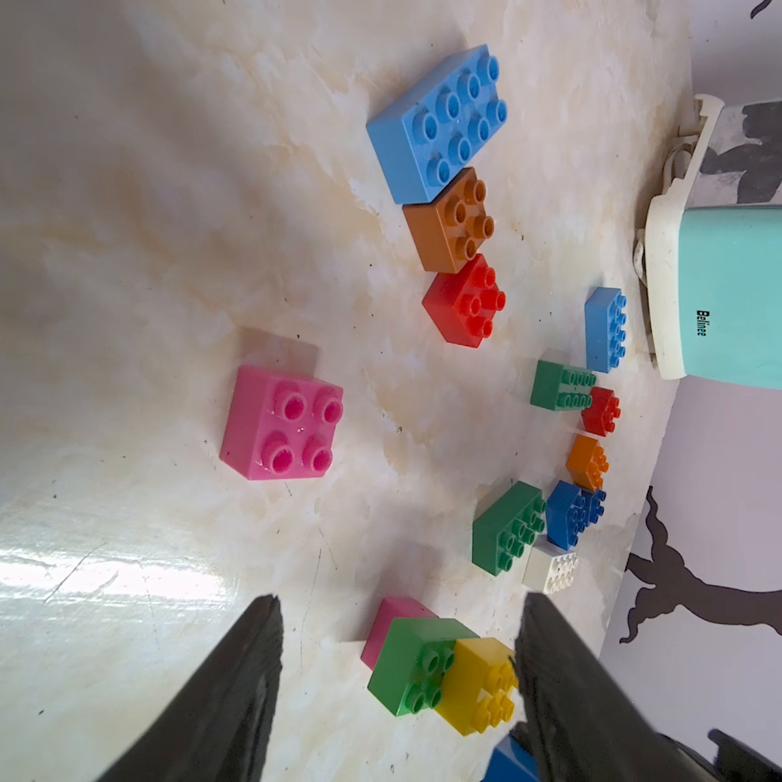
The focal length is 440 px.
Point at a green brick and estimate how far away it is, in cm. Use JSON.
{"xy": [414, 661], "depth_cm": 19.4}
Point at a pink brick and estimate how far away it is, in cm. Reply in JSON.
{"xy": [284, 408], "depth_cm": 13.2}
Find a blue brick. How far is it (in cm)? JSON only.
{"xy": [445, 118], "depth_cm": 16.3}
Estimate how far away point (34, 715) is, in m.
0.119
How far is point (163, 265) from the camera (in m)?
0.121
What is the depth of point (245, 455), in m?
0.135
